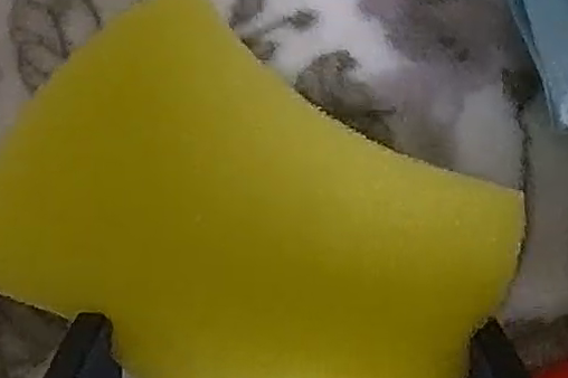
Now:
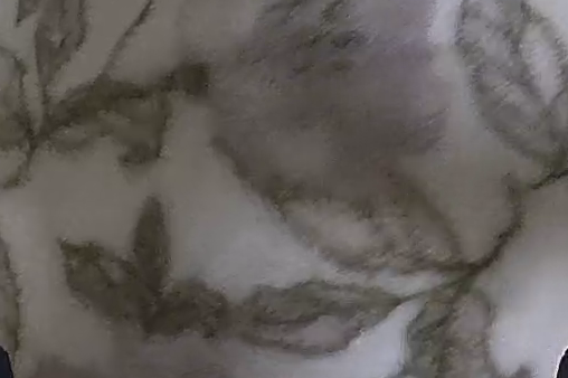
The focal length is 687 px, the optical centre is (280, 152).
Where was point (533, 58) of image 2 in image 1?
[71, 29]
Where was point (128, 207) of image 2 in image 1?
out of view
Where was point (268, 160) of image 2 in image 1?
out of view
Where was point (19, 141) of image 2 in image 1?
out of view
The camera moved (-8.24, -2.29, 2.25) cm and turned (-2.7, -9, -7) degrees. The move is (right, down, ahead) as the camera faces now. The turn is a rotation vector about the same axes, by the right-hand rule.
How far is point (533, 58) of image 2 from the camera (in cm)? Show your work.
Same point in image 1: (71, 29)
Lens distortion: too large to triangulate
Estimated depth ≈ 15.4 cm
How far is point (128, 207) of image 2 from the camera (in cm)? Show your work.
Same point in image 1: out of view, so can't triangulate
Estimated depth ≈ 16.6 cm
